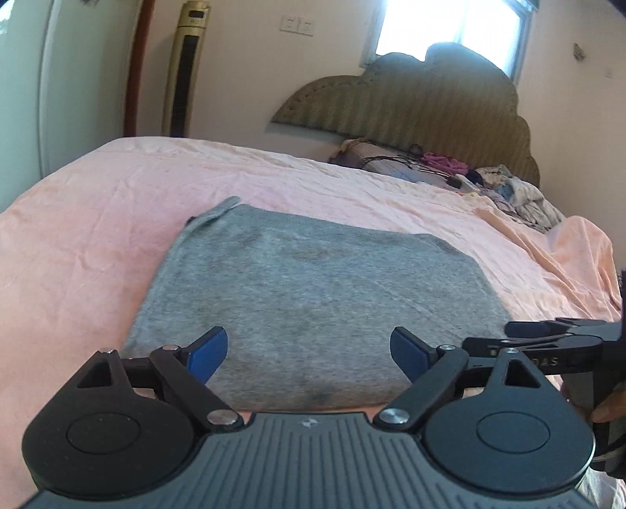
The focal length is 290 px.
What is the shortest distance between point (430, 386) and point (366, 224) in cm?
41.6

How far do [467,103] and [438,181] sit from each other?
732 mm

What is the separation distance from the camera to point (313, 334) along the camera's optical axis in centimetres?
21.9

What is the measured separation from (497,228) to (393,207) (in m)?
0.323

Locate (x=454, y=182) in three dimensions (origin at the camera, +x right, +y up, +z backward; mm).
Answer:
(668, 351, -1194)

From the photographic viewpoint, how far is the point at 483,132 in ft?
4.893

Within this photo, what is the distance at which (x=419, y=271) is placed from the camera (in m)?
0.346

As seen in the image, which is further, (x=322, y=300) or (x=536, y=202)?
(x=536, y=202)

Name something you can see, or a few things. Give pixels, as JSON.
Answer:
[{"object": "window", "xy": [450, 27]}]

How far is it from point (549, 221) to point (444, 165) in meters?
0.667

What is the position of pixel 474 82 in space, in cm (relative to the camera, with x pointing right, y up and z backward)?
(98.5, 104.8, -130.0)

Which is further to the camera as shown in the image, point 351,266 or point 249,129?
point 249,129

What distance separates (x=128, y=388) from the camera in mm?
64

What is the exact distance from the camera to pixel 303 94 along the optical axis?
1.277 m

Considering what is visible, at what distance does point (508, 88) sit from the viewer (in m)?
1.324

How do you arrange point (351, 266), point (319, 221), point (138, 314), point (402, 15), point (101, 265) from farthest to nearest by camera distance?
1. point (402, 15)
2. point (319, 221)
3. point (351, 266)
4. point (101, 265)
5. point (138, 314)

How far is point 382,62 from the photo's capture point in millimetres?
1223

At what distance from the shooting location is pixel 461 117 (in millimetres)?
1425
